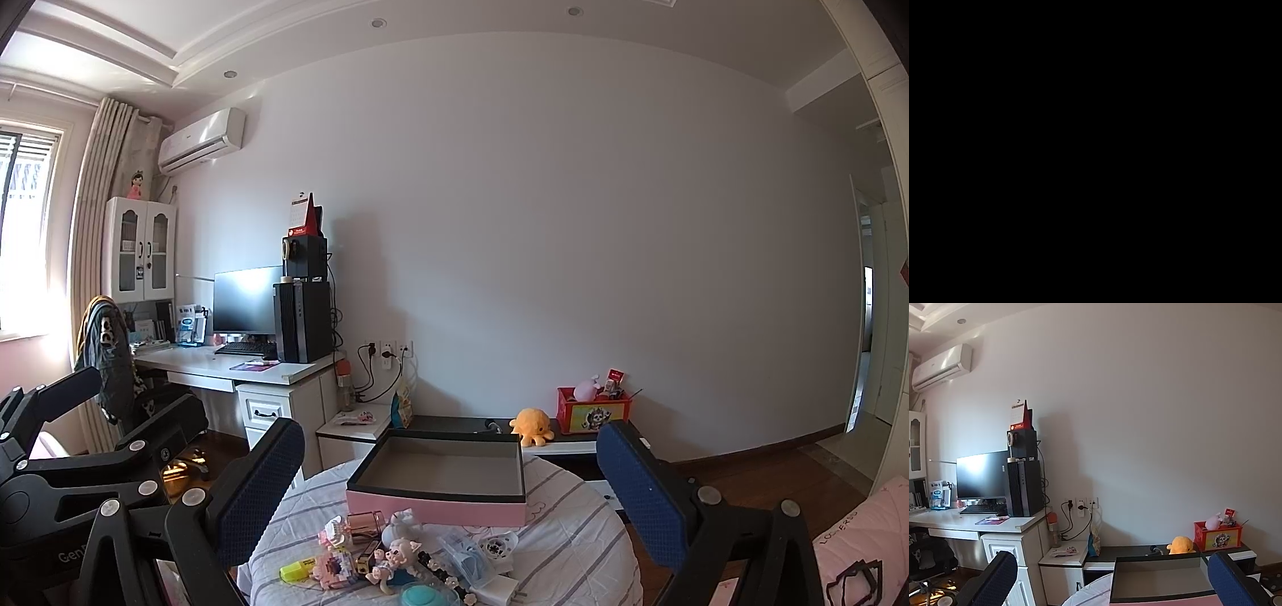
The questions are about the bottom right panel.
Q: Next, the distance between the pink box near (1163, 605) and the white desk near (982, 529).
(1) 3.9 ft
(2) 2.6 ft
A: (1) 3.9 ft
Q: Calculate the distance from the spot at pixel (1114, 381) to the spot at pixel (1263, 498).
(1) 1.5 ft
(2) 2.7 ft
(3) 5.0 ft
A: (3) 5.0 ft
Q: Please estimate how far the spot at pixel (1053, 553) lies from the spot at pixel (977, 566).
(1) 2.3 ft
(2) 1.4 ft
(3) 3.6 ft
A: (3) 3.6 ft
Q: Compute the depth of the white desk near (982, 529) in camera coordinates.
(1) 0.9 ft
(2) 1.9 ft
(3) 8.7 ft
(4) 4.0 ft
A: (4) 4.0 ft
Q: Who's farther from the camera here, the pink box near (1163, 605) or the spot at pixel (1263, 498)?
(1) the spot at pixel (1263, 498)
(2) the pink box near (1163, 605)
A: (1) the spot at pixel (1263, 498)
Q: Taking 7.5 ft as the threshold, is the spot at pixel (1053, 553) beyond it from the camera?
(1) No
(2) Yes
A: (1) No
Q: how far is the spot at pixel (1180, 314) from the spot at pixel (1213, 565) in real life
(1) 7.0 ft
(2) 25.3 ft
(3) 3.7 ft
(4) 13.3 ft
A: (1) 7.0 ft
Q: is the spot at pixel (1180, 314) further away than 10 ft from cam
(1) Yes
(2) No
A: (2) No
